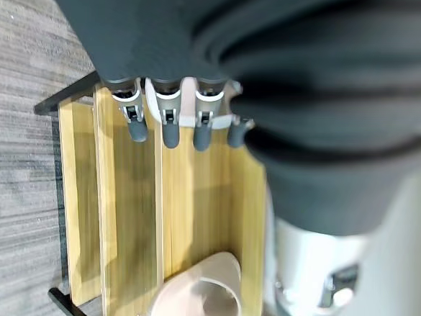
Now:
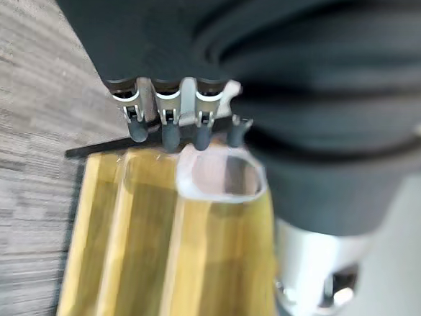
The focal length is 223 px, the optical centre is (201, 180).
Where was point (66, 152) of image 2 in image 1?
[35, 107]
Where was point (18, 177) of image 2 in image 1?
out of view
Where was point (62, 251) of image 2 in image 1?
[57, 209]
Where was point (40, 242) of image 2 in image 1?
[33, 202]
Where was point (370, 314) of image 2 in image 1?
hidden
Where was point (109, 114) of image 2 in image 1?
[74, 60]
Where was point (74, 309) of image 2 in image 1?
[82, 257]
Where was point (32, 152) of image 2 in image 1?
out of view
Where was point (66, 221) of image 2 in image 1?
[54, 180]
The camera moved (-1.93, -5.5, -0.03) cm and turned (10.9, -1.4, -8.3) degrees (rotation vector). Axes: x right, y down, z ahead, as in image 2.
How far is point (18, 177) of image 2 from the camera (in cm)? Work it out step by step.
In image 1: out of view, so can't triangulate
Depth by eye ≈ 54.7 cm
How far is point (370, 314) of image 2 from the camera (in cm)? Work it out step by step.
In image 1: hidden, so can't triangulate
Depth by eye ≈ 36.4 cm
